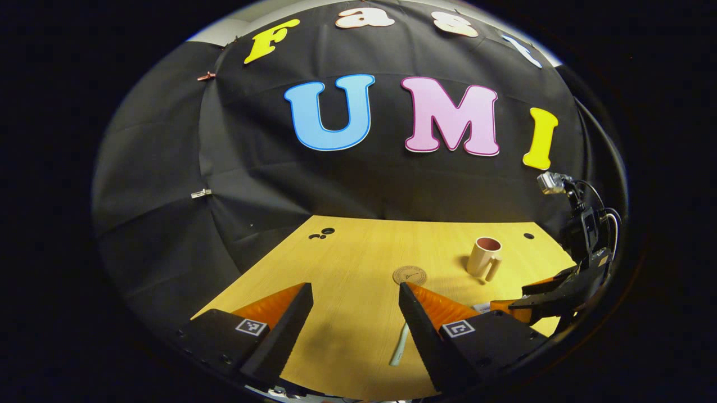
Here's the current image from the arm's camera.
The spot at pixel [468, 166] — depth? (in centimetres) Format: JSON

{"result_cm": 54.8}

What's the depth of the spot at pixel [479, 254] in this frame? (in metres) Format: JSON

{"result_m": 0.348}

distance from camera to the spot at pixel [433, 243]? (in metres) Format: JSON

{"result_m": 0.538}

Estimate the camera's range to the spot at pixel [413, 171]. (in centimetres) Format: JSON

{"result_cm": 59.8}

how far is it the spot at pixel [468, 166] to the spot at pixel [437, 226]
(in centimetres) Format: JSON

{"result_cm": 28.7}

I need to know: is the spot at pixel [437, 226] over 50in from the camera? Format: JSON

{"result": false}

